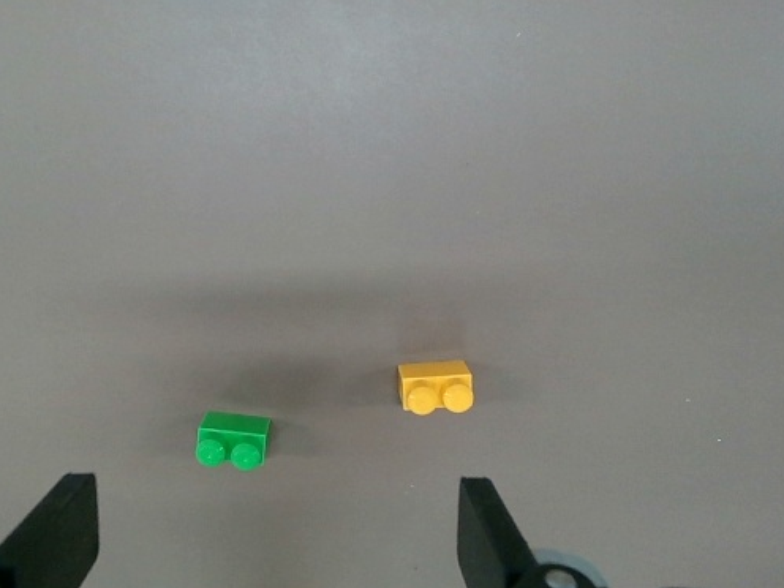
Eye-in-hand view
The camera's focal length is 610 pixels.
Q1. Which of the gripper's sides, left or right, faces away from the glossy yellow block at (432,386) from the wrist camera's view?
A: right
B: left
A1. B

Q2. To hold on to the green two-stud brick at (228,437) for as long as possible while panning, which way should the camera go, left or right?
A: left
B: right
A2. A

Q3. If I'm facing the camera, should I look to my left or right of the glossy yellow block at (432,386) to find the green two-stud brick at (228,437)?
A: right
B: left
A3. A

